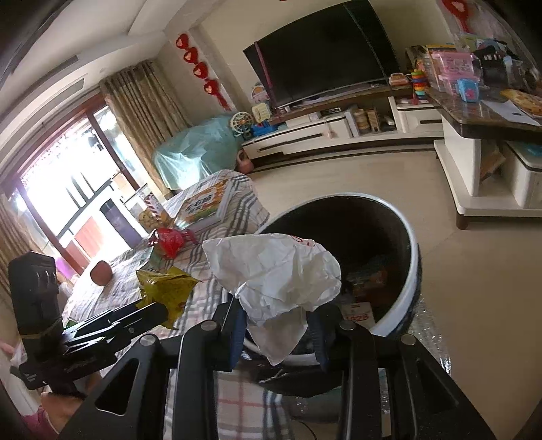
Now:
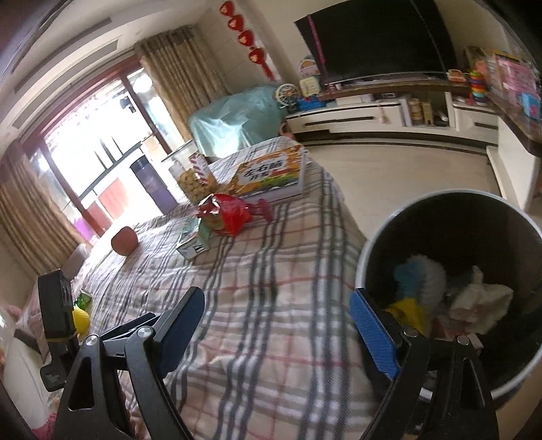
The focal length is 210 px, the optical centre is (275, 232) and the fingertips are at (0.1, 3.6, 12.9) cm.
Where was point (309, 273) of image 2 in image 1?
[208, 276]
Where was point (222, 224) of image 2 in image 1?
[164, 251]
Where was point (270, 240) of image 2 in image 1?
[194, 258]
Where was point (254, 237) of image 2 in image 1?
[185, 257]
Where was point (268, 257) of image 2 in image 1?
[189, 269]
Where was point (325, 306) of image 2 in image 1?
[211, 295]
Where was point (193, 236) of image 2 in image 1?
[146, 262]
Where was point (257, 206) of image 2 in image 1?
[186, 235]
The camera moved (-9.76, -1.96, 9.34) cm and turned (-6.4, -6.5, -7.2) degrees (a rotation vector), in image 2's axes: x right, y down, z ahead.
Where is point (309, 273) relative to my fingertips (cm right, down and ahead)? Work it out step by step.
Same point in image 1: (208, 276)
Lens distortion: too large to triangulate
Depth by eye ~ 19.4 cm
Right of the camera = (x - centre x) * depth / focal length = (309 - 275) * 19.4 / 210 = 3.1 cm
Down from the camera = (y - centre y) * depth / focal length = (273 - 232) * 19.4 / 210 = 3.8 cm
From the fingertips = (right, down, depth) - fingertips = (3.1, 3.8, 19.4) - (0.1, 3.6, 12.9) = (3.0, 0.2, 6.5) cm
Between the fingers? no
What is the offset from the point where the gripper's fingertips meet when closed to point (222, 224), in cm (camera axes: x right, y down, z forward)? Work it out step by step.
Same point in image 1: (164, 251)
Lens distortion: too large to triangulate
Depth by eye ~ 31.4 cm
Right of the camera ~ -8.1 cm
Down from the camera ~ -1.1 cm
From the fingertips = (right, down, depth) - fingertips = (-8.1, -1.1, 31.4) - (0.1, 3.6, 12.9) = (-8.2, -4.7, 18.5) cm
Between the fingers? no
